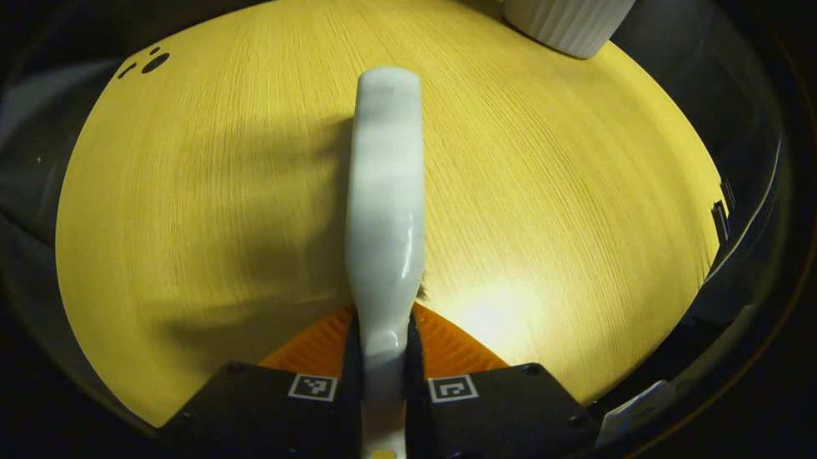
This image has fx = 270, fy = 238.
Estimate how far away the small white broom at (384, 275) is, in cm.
11.7
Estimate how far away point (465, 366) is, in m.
0.08
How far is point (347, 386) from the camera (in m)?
0.07
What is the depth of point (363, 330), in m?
0.10
